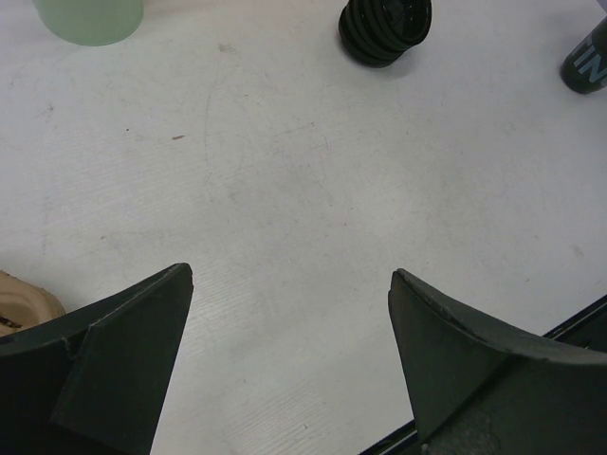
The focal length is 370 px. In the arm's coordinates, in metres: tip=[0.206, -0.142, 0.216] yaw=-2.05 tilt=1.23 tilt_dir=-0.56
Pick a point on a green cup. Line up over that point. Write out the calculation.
Green cup: at (89, 23)
Going straight down, the gripper lands at: (250, 323)
Error right in the picture ~ -0.179 m
Error up in the picture ~ 0.282 m
Picture right, in the arm's axes = (cos(yaw), sin(yaw)) = (cos(-2.05), sin(-2.05)) = (-0.461, -0.887)
Picture up, in the arm's axes = (-sin(yaw), cos(yaw)) = (0.887, -0.461)
Move = error right * picture right + error up * picture up = -0.179 * (-0.461, -0.887) + 0.282 * (0.887, -0.461) = (0.333, 0.029) m
New position = tip + move = (0.206, -0.142) + (0.333, 0.029) = (0.539, -0.113) m
Distance to move = sqrt(0.333**2 + 0.029**2) = 0.334 m
Lined up already (within 0.02 m)? 0.334 >= 0.02, so no
